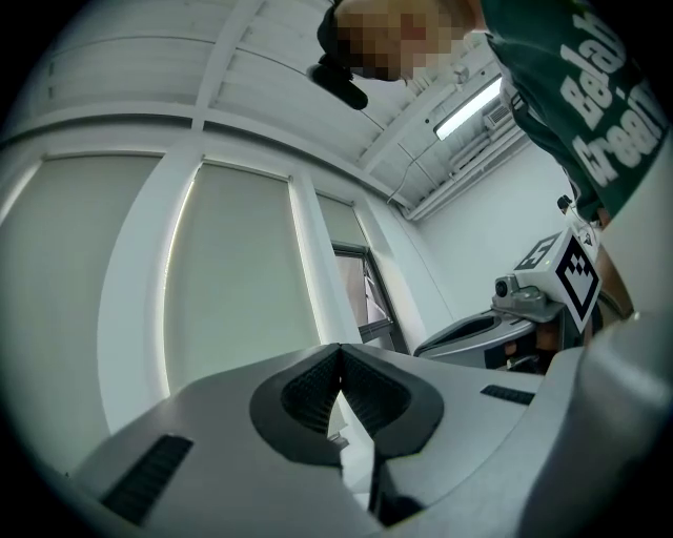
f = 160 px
Q1. checking depth order, point x=408, y=184 or point x=209, y=278 nearer the camera?
A1. Point x=209, y=278.

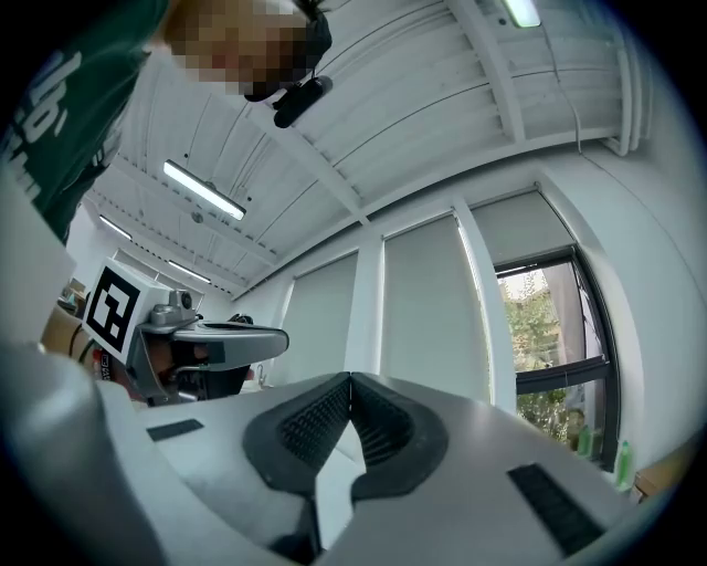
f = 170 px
Q2. checking depth order, point x=468, y=160 or point x=305, y=171 nearer the camera?
A2. Point x=468, y=160.

